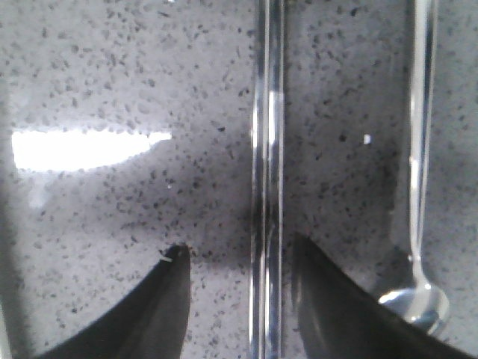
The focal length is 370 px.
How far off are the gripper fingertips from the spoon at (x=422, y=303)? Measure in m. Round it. 0.08 m
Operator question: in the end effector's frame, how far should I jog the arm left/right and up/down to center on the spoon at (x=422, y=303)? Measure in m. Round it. 0.07 m to the right, 0.03 m down
